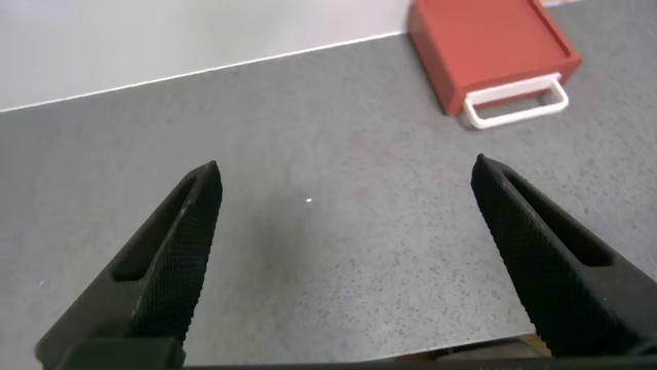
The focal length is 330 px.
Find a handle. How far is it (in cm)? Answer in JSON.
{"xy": [537, 83], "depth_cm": 51.4}
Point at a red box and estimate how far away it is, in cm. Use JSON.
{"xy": [491, 42], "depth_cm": 52.5}
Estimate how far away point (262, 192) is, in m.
0.544
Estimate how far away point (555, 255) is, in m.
0.075
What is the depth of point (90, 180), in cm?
59.2
